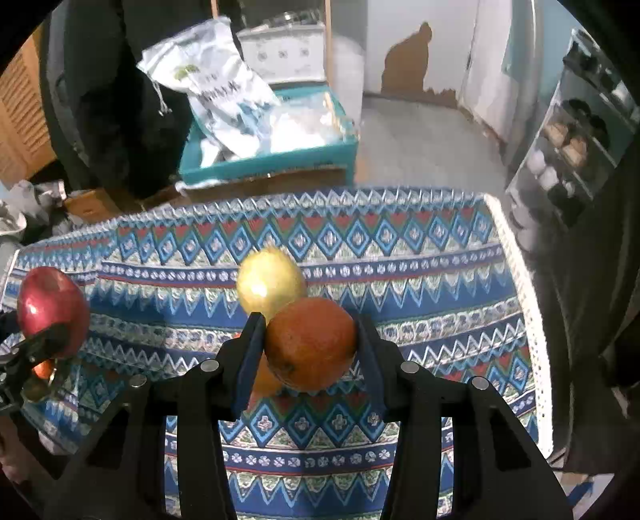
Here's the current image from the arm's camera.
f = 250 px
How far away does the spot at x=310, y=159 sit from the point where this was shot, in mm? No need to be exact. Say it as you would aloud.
Four hundred thirty-one millimetres.

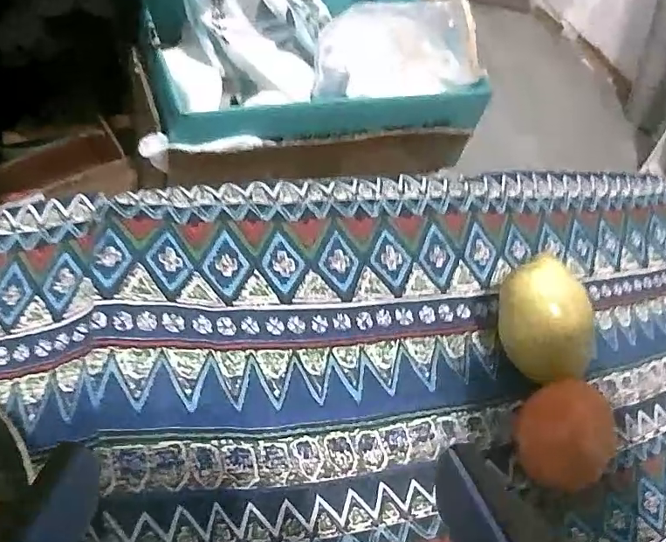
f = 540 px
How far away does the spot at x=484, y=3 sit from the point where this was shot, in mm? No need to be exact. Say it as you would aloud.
One thousand six hundred seventy-one millimetres.

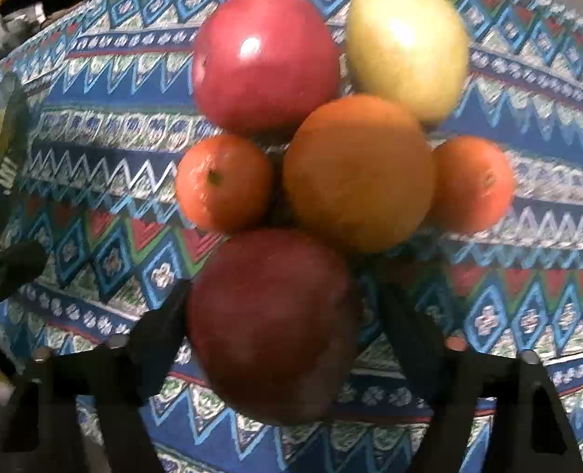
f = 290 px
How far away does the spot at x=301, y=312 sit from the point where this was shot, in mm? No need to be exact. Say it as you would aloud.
Seventy-eight millimetres.

